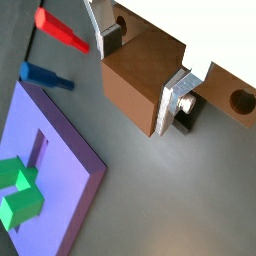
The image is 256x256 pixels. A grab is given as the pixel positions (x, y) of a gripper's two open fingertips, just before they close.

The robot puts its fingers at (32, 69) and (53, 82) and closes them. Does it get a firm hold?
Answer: Yes

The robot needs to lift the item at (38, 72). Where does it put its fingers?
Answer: [[39, 93], [44, 59]]

